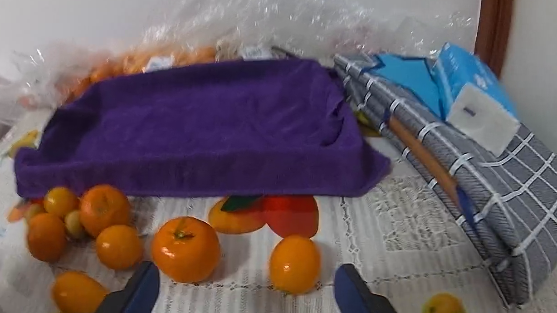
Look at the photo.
the smaller orange measured width:
3.1cm
distance from the blue tissue box located at (472, 89) to the smaller orange located at (295, 263):
24.7cm
depth at the blue tissue box:
19.5cm
the smaller orange distance to camera:
15.4cm
